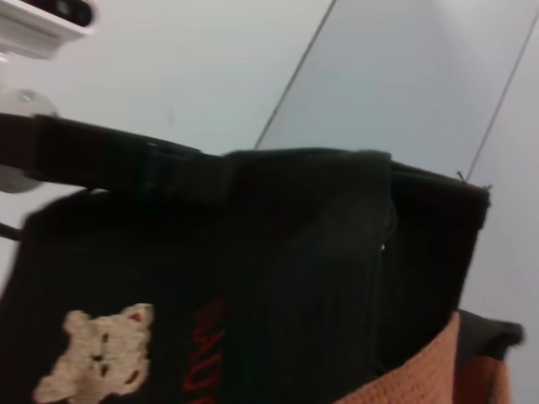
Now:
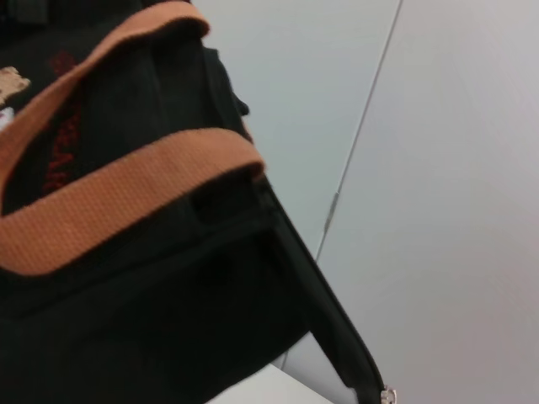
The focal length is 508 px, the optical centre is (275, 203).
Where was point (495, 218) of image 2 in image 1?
out of view
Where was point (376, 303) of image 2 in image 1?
out of view
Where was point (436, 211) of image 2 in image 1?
out of view
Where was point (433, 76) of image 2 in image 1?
[494, 277]
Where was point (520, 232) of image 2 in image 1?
out of view
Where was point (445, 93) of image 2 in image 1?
[507, 298]
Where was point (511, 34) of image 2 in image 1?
out of view
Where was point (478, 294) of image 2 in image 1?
out of view
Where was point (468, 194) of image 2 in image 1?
out of view
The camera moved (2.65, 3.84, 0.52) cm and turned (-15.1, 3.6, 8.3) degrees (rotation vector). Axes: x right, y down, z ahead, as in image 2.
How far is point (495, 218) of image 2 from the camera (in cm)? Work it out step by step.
Same point in image 1: out of view, so can't triangulate
Depth by eye: about 49.8 cm
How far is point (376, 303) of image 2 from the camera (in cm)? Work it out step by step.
Same point in image 1: out of view, so can't triangulate
Depth by eye: about 54.8 cm
